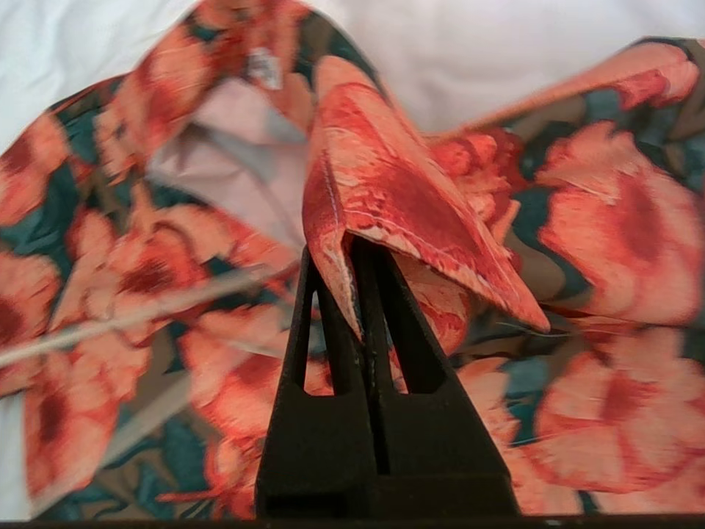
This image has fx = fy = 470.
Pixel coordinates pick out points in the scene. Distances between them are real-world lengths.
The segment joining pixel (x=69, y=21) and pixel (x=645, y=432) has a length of 51.1 centimetres.
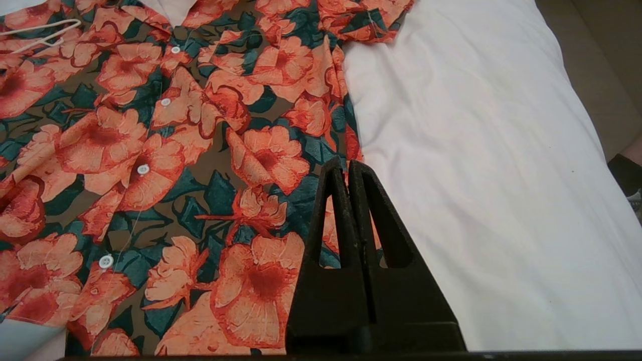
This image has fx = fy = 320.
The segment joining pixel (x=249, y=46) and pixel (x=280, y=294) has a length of 35.5 centimetres.
